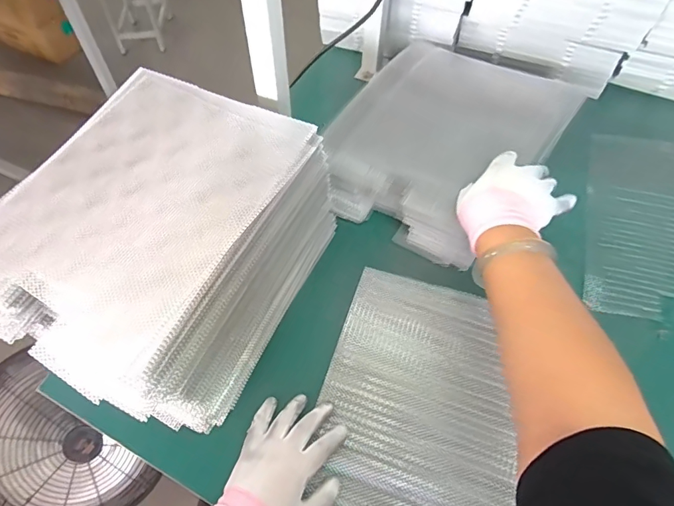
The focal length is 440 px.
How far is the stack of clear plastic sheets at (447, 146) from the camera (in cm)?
66.6
